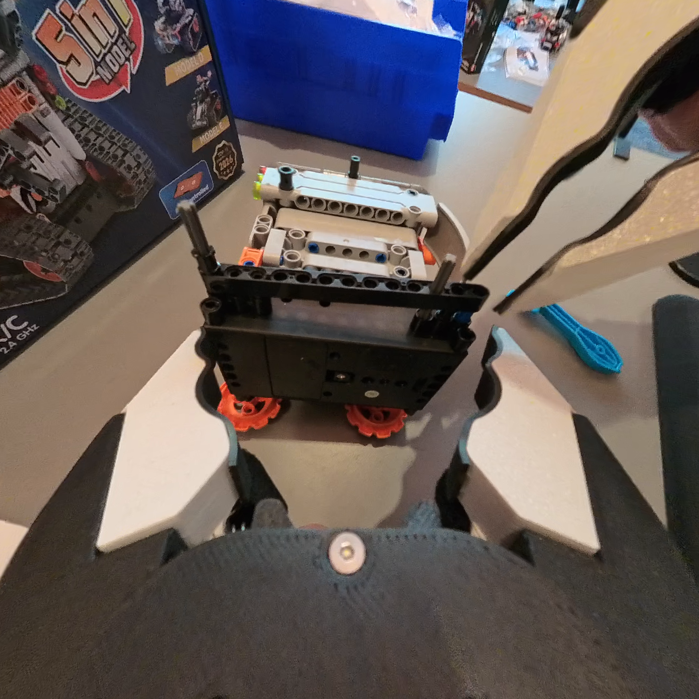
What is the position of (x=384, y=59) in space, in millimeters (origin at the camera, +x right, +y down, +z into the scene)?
(30, -252, 255)

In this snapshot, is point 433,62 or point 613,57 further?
point 433,62

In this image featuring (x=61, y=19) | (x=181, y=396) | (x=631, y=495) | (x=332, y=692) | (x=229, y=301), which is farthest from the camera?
(x=61, y=19)

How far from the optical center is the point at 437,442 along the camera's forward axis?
7.64 inches

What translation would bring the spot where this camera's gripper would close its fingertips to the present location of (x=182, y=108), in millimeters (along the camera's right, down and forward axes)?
(-120, -158, 60)

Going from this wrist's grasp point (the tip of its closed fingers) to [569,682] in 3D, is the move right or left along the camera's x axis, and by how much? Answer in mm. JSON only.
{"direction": "right", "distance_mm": 28}

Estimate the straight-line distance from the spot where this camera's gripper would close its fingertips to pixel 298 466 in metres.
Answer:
0.096

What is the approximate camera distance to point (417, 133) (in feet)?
0.998

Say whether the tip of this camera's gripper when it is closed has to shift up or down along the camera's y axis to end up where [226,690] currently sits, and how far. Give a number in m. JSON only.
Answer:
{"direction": "down", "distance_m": 0.058}

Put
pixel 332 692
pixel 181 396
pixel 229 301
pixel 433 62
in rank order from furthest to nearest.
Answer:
pixel 433 62 > pixel 229 301 > pixel 181 396 > pixel 332 692

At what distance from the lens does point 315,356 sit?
4.85 inches

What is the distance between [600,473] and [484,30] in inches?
65.97

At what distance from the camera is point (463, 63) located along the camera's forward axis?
47.73 inches

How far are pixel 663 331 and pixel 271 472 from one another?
328 millimetres

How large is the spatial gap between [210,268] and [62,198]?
0.153 metres

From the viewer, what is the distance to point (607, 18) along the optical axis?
0.073m

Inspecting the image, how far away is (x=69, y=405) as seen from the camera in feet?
0.597

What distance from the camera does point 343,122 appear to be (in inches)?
12.20

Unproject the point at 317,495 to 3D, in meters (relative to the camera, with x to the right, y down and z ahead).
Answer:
(-0.019, 0.086, 0.173)

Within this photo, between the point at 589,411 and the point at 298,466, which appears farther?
the point at 589,411

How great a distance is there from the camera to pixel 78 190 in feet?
0.589

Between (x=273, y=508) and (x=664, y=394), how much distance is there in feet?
0.984

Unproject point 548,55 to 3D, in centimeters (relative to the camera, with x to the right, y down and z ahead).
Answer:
(91.4, -134.9, 134.5)

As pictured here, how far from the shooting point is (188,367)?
0.098 metres

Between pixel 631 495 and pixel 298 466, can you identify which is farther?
pixel 298 466

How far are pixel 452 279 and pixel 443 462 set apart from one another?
116 millimetres

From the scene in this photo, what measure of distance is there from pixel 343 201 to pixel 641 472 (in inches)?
10.20
